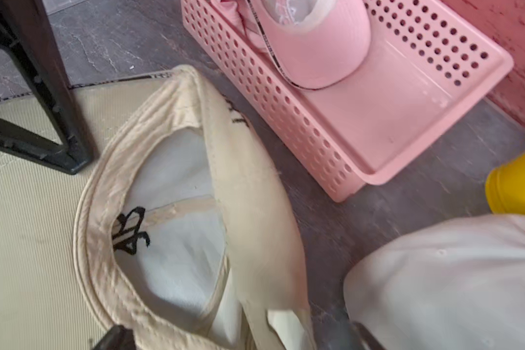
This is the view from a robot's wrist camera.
1. To move the tan cap at (17, 279) farther from the frame's centre, would a right or left pan of the camera help?
right
2. The pink basket at (356, 128) gets reached by a sideways scan starting at the image centre if the scan goes which way, left or right?
right
